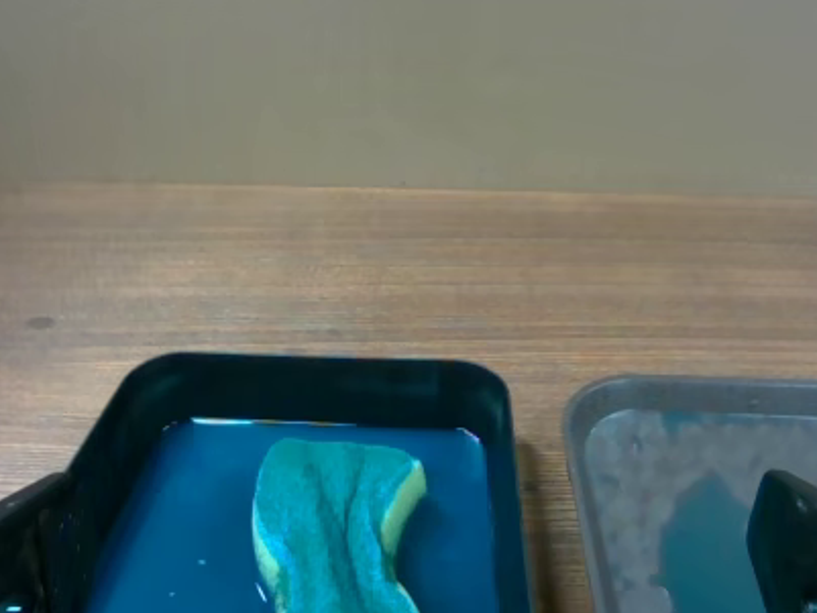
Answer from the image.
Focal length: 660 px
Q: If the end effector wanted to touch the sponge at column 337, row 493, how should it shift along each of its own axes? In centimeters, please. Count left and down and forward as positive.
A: [+3.4, +12.7, +13.2]
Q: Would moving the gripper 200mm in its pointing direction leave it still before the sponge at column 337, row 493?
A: no
